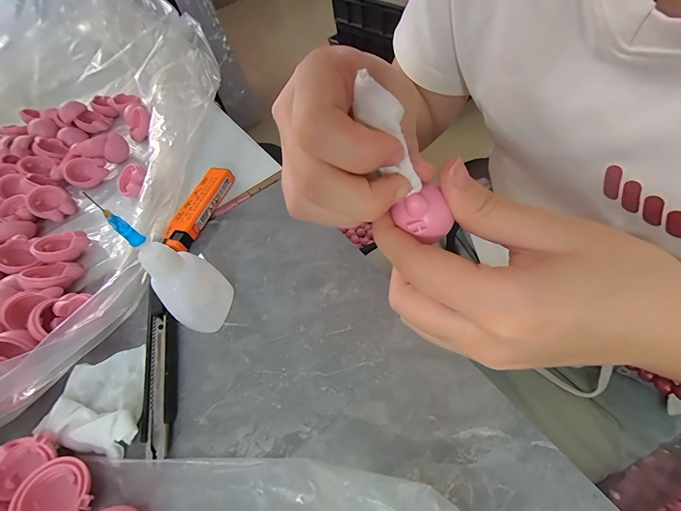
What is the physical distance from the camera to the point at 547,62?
194 millimetres

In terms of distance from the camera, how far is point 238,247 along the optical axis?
0.756 ft

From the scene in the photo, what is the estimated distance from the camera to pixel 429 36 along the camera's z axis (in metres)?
0.271

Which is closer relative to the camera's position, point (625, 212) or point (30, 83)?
point (625, 212)

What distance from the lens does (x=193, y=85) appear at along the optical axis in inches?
13.03

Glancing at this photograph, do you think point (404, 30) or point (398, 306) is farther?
point (404, 30)

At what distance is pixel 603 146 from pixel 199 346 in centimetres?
26.9

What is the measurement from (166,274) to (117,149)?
0.749 feet

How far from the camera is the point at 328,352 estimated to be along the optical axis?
0.177 m

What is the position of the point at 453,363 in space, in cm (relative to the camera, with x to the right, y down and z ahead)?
(5.9, 5.7, 16.4)

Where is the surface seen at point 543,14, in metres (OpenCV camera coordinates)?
(0.120, -0.142, 0.185)

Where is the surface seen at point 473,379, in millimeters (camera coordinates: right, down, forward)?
(67, 63, 158)

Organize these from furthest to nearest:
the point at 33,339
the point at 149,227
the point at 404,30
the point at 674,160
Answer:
the point at 404,30
the point at 149,227
the point at 33,339
the point at 674,160

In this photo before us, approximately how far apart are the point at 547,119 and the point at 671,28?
0.073 metres

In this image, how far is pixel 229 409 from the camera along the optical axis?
0.168 meters

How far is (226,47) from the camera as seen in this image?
1.538m

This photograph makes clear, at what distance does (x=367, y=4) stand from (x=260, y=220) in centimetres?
146.3

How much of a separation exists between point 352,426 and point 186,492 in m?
0.083

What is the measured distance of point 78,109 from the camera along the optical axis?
1.116ft

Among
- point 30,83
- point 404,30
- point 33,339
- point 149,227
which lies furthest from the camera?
point 30,83

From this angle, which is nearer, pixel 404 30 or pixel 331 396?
pixel 331 396

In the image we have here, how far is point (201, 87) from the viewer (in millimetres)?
335

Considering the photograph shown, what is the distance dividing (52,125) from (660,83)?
52.6 centimetres
